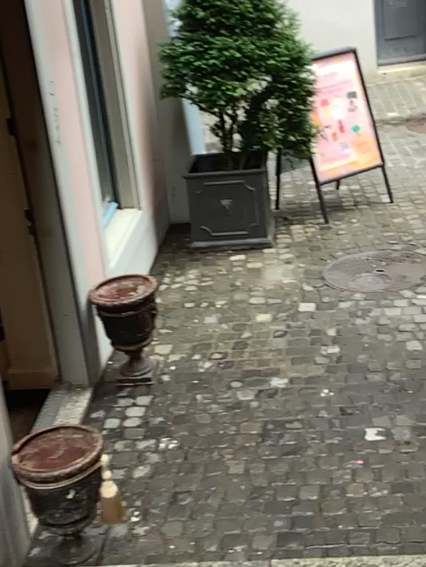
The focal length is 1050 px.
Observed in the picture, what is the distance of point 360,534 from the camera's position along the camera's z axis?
399cm

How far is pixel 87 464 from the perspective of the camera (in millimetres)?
4163

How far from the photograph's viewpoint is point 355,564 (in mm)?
3604

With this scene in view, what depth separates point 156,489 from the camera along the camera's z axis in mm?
4486

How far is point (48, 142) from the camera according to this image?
484 centimetres
